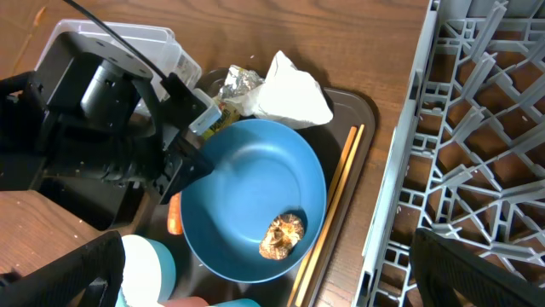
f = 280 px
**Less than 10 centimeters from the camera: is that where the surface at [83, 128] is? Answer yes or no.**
no

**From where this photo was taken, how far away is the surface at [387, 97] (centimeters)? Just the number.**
36.3

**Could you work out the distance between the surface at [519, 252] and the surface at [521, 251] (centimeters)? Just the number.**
0.3

